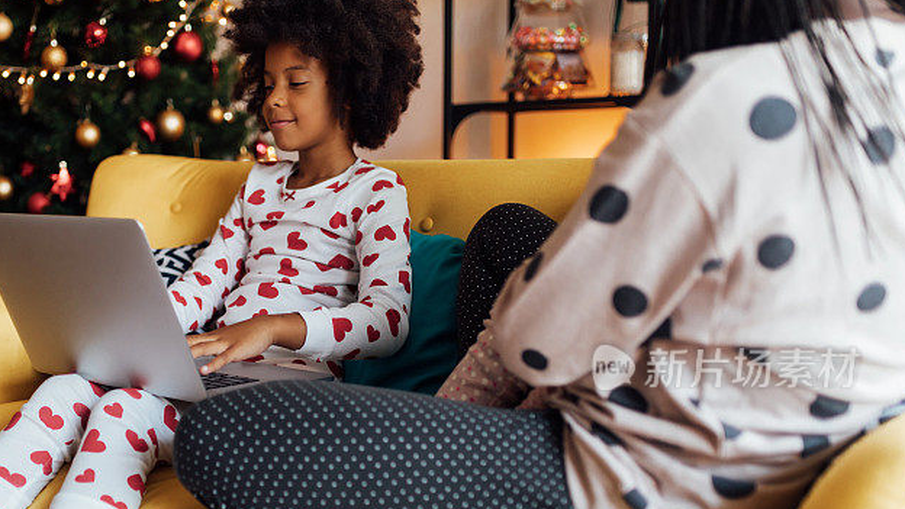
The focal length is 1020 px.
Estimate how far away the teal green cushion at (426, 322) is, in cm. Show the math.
Endpoints: (458, 237), (380, 388)
True span ≈ 26.4 cm
Span in the image = √((458 − 380)² + (388 − 237)²) = 170 px
Depth = focal length × true span ÷ span in the image = 1020 × 26.4 ÷ 170 = 158.4 cm
